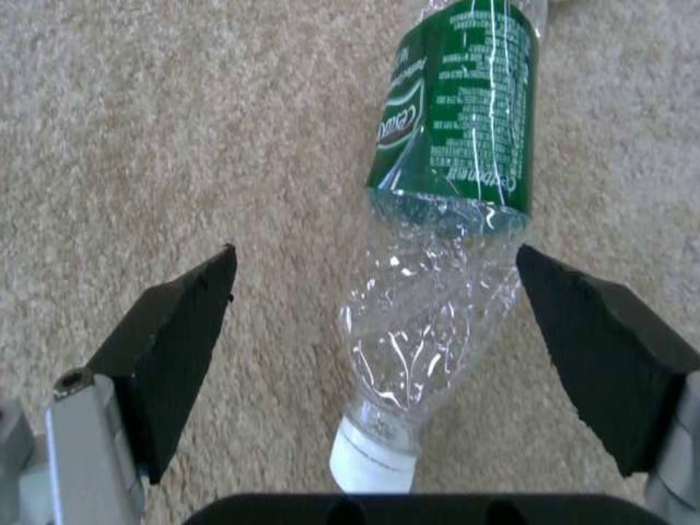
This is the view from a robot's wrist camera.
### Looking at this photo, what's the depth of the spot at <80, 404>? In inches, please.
2.6

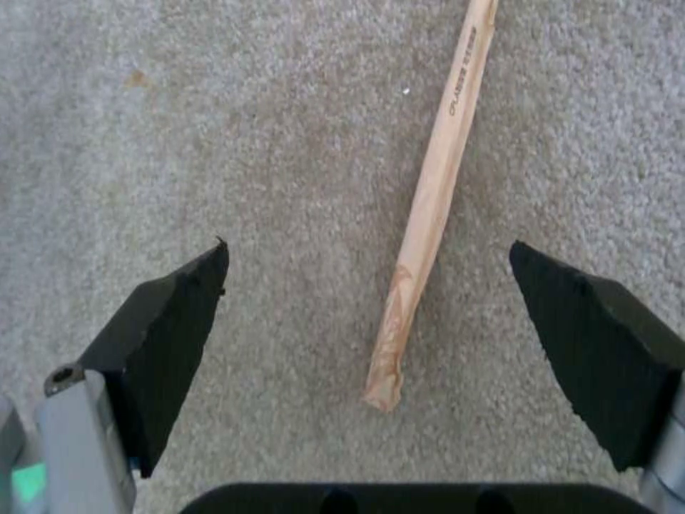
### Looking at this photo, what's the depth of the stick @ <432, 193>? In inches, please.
6.2

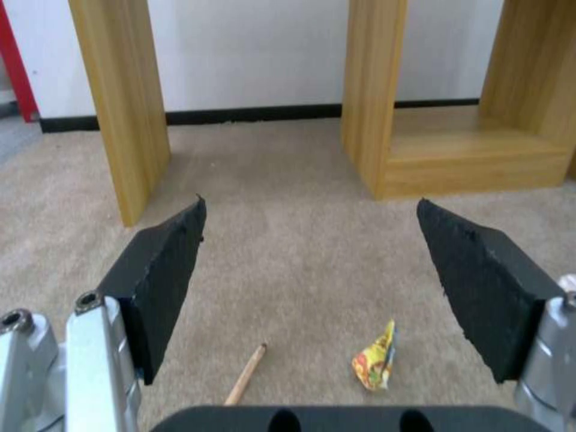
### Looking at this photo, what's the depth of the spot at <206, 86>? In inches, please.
49.1

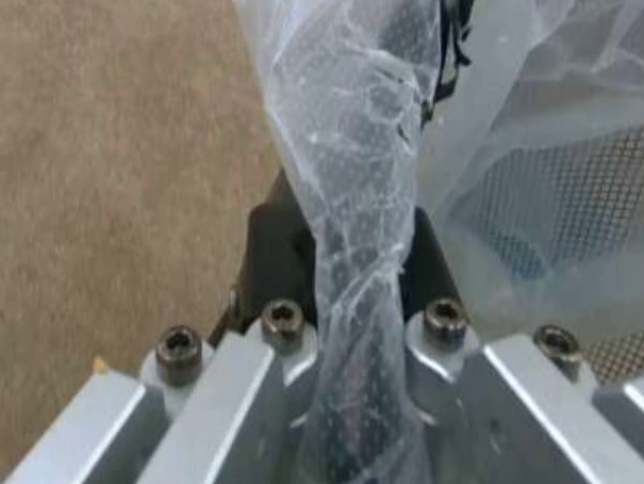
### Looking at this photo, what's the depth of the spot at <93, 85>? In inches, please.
20.0

